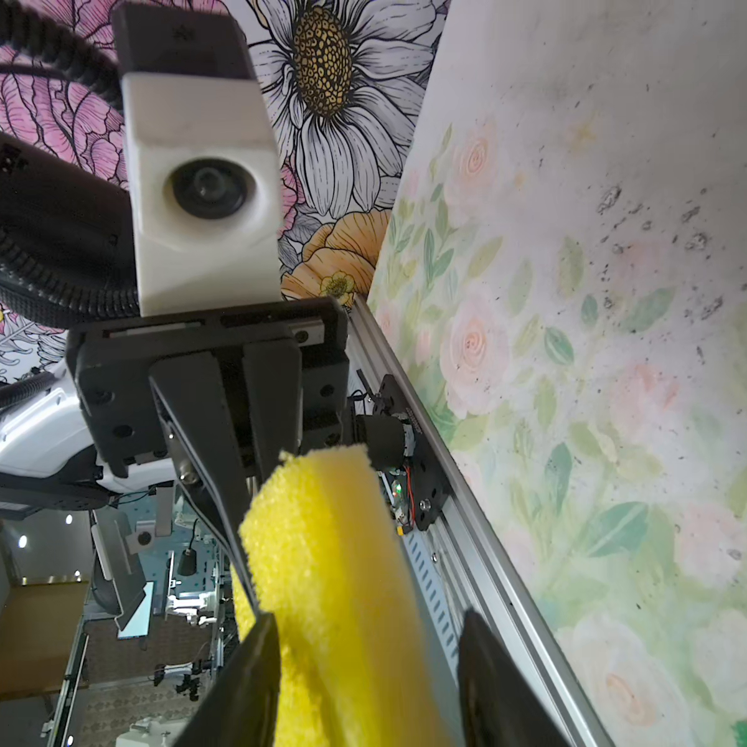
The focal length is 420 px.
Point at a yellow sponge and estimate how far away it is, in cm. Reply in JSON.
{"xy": [320, 540], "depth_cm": 7.8}
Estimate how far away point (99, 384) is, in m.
0.14
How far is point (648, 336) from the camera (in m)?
0.25
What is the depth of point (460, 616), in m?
0.39
